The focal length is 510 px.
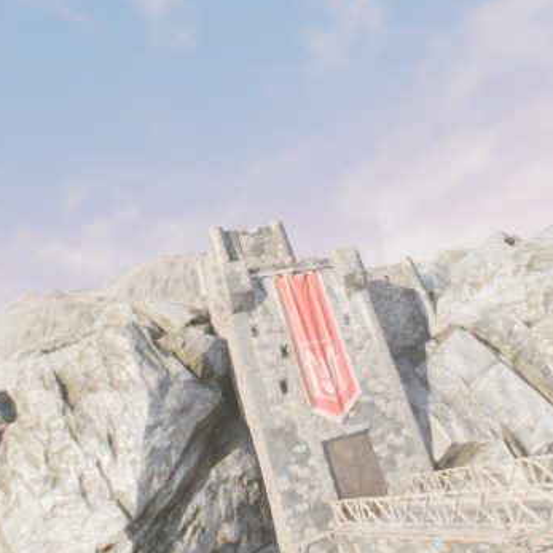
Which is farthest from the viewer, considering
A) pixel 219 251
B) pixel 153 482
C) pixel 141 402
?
pixel 219 251

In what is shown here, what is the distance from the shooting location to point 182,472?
24835 millimetres

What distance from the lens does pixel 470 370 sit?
32437 mm

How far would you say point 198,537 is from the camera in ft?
79.1

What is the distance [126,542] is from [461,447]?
18439mm

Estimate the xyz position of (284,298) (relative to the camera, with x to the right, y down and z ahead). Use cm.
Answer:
(47, 133, 3011)

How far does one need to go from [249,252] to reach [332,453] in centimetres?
1532

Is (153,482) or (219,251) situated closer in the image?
(153,482)

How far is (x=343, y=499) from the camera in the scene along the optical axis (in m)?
24.6

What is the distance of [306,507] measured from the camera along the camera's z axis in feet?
84.8

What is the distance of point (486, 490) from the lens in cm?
1568

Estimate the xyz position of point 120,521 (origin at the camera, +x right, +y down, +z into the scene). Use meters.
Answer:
(-6.71, 10.54, 22.42)

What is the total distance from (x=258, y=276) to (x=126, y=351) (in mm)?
8514

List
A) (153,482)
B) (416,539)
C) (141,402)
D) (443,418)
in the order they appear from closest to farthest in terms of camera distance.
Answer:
(416,539)
(153,482)
(141,402)
(443,418)

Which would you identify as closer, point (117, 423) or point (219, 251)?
point (117, 423)

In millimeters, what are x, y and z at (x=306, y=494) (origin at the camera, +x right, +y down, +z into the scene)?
(1521, 10957, 26198)

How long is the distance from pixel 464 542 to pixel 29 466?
1903 cm

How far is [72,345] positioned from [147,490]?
1154 centimetres

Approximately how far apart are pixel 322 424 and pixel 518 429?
11485 millimetres

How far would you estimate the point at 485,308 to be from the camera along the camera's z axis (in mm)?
35363

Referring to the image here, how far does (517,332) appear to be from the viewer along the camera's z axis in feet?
111

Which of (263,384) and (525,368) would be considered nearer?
(263,384)

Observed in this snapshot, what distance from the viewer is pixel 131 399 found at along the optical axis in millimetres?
25665
